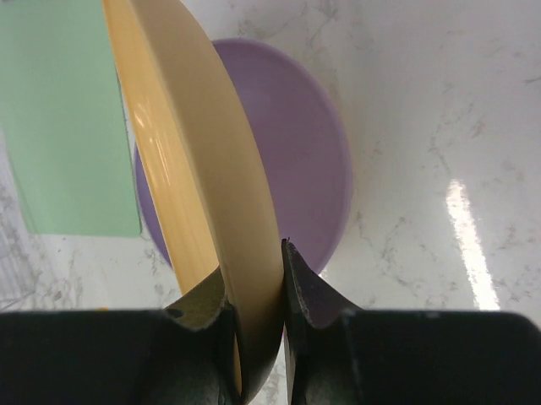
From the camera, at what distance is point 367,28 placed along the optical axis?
0.228 m

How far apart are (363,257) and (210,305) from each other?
201mm

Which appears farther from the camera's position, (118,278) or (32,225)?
(32,225)

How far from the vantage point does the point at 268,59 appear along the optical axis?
0.219 metres

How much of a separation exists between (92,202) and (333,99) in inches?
11.66

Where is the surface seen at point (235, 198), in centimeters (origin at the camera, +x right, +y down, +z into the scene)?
(-0.9, -0.1, 8.6)

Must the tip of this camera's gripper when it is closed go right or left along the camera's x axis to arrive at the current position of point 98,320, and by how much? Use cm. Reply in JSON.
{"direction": "left", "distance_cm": 1.6}

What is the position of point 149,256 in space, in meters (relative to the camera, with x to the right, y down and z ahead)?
(-0.131, 0.058, 0.359)

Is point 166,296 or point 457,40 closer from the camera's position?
point 457,40

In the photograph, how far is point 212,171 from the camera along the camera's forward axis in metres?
0.082

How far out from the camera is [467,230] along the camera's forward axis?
0.225m

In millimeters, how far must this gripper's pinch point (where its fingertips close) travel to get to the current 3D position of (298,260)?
34

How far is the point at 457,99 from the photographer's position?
0.213m

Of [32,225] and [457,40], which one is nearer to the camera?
[457,40]

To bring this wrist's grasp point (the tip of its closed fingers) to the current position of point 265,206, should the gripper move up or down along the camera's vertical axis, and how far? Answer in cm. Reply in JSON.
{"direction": "up", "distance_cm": 2.0}

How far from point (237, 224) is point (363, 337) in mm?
57

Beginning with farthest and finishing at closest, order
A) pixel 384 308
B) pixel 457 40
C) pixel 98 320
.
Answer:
pixel 384 308 → pixel 457 40 → pixel 98 320

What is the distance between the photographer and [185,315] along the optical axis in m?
0.071

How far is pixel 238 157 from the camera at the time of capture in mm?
91

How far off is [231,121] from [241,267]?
0.040 m

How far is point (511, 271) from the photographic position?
0.717 ft

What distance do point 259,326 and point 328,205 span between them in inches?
6.10

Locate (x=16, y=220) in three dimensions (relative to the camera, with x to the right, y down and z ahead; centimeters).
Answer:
(-35.3, 2.4, 45.7)

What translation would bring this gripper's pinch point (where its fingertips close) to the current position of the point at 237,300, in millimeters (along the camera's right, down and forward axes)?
(-6, 4, -67)

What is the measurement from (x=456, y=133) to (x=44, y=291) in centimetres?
53.3

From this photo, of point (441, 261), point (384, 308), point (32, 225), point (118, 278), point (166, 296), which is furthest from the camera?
point (32, 225)

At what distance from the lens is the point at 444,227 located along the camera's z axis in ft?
0.758
